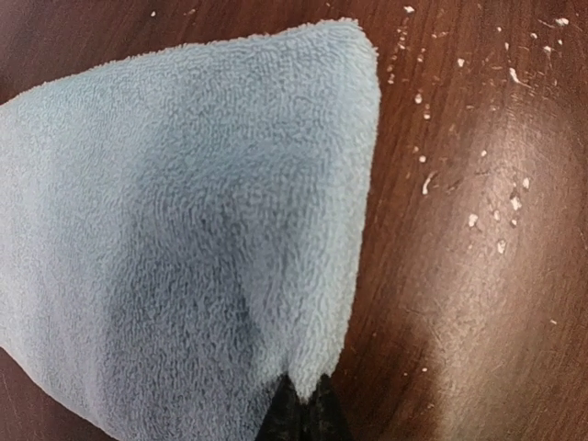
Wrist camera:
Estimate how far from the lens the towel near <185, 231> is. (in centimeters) 9.2 cm
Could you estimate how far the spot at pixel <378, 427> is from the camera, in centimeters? 9.1 cm
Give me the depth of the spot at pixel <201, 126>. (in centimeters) 9.3 cm
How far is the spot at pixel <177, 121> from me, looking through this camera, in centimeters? 9.5 cm
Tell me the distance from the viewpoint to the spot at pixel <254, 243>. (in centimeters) 8.6 cm
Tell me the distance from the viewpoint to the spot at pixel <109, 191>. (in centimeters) 10.1 cm
